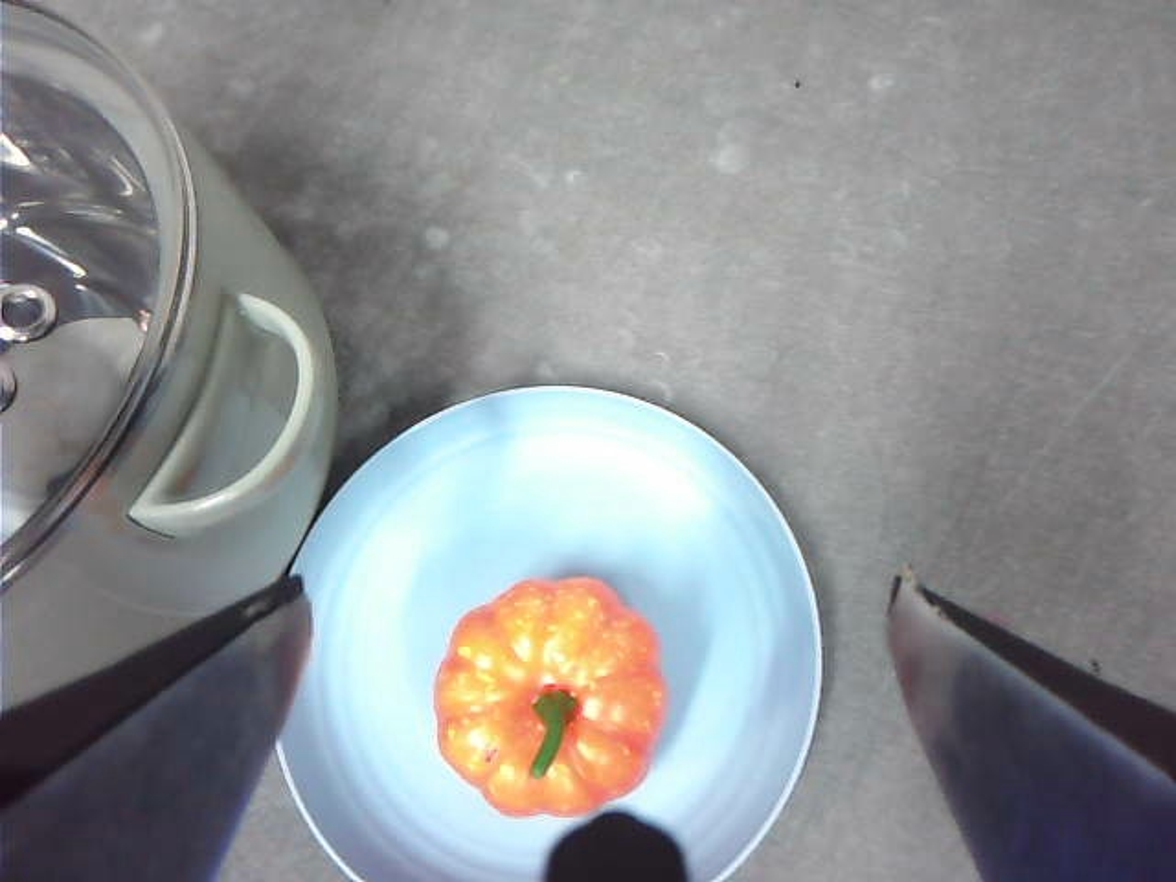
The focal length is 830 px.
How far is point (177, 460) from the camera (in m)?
0.231
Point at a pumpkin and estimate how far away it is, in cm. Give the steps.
Location: (552, 693)
Endpoints: (544, 581), (556, 814)
Size in pixels = sqrt((556 - 544)^2 + (814 - 581)^2) = 233 px
True size: about 7.3 cm
Depth = focal length * true size / size in pixels = 830 * 7.3 / 233 = 26.0 cm
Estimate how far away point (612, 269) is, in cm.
38.4
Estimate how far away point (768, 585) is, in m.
0.320
